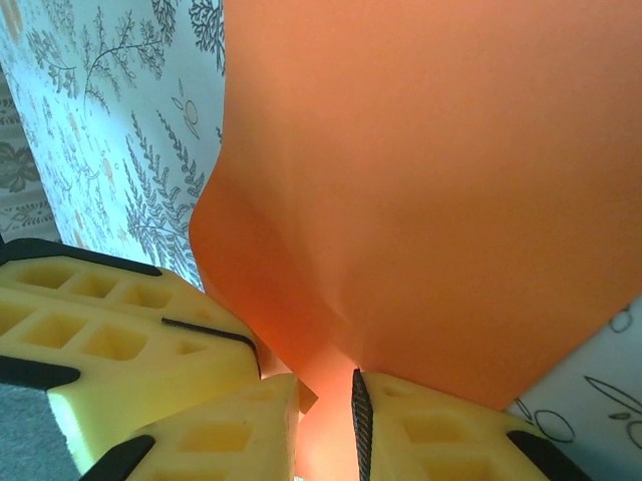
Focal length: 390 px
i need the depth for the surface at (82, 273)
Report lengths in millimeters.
Approx. 98 mm
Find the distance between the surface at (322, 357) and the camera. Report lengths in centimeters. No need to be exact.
Approx. 11 cm
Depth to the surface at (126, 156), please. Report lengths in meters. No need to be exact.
Approx. 0.19 m
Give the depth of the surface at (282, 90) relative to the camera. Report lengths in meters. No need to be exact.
Approx. 0.08 m
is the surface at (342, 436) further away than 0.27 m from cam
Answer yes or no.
No
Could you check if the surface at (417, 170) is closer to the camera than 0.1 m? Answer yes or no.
Yes
